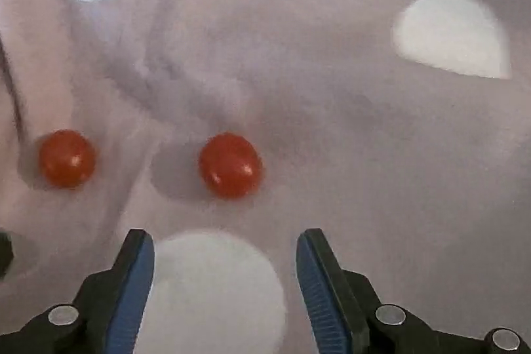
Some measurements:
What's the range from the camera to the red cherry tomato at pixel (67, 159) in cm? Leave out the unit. 17.7
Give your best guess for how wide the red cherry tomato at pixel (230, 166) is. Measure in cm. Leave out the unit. 2.4
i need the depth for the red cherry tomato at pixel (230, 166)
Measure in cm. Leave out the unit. 16.2
